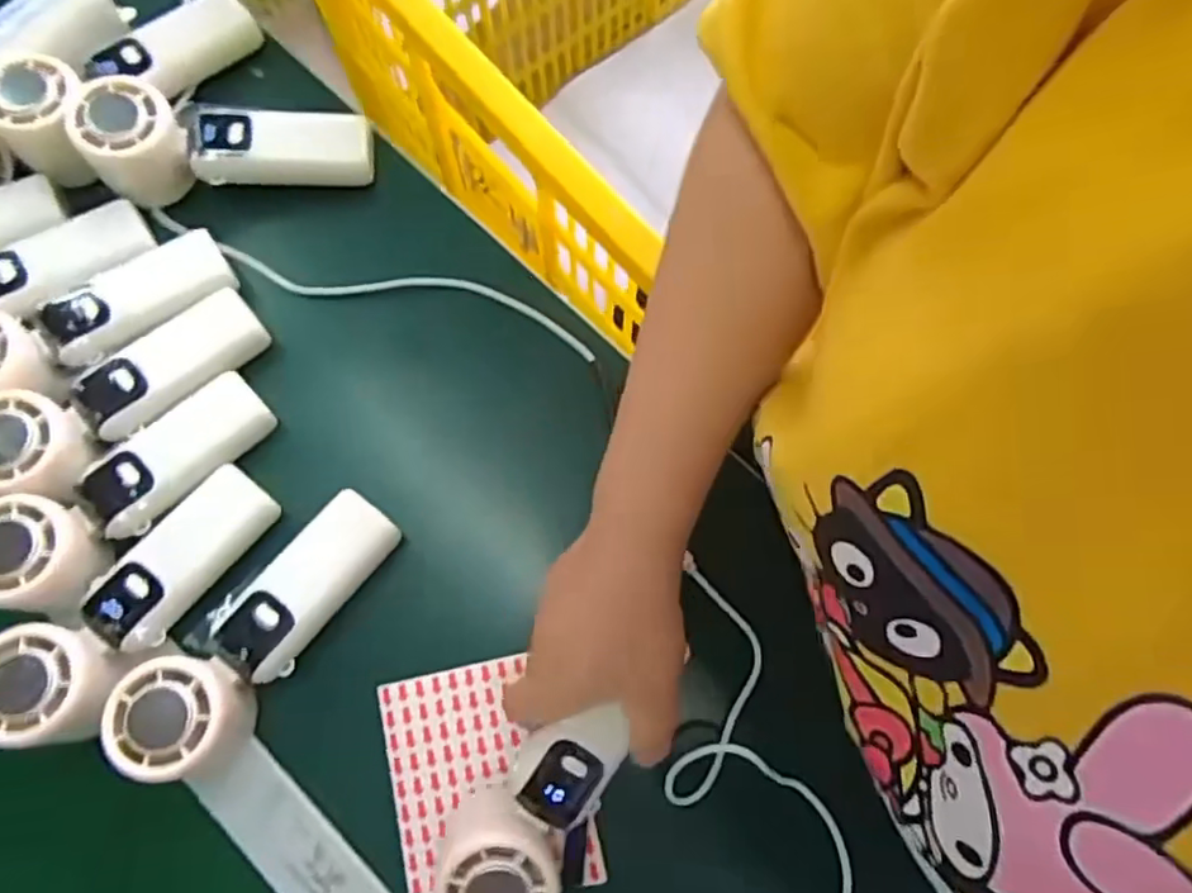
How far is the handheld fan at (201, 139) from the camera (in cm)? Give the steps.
Endpoints: (64, 123), (374, 176)
Physical size ~ 19.4 cm
Apparent size = sqrt((374 - 64)**2 + (176 - 123)**2) = 314 px
Focal length ~ 760 px
Depth = focal length * physical size / apparent size = 760 * 19.4 / 314 = 47.0 cm
